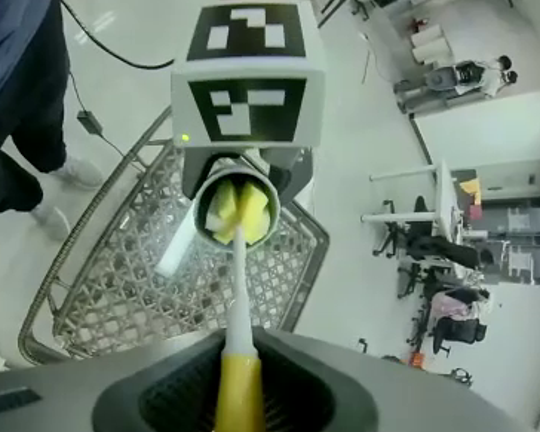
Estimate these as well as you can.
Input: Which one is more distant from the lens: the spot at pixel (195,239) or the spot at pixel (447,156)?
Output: The spot at pixel (447,156)
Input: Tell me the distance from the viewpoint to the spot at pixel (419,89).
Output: 107.8 inches
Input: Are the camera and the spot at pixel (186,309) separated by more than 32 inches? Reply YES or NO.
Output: NO
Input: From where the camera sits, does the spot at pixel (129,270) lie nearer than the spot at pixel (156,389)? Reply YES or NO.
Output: NO
